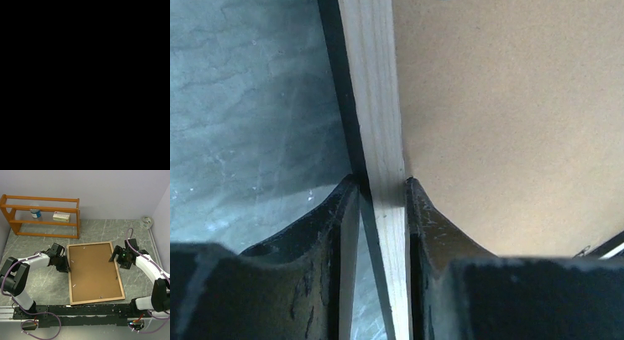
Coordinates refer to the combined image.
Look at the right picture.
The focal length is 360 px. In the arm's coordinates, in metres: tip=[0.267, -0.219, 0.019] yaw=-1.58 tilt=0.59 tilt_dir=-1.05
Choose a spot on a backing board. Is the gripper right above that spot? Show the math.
Backing board: pixel (548, 105)
Going straight down, the gripper lands at: (383, 183)
Error right in the image ≈ 0.099 m
Error up in the image ≈ 0.009 m
Image right, in the arm's axes = (cos(yaw), sin(yaw)) = (cos(-1.58), sin(-1.58)) = (-0.009, -1.000)
Image up, in the arm's axes = (-sin(yaw), cos(yaw)) = (1.000, -0.009)
Move = error right × image right + error up × image up = 0.099 × (-0.009, -1.000) + 0.009 × (1.000, -0.009) = (0.008, -0.099) m
Target = tip + move = (0.267, -0.219) + (0.008, -0.099) = (0.275, -0.318) m
Distance to move = √(0.008² + (-0.099)²) = 0.099 m
Lined up (within 0.02 m)? 0.099 ≥ 0.02, so no
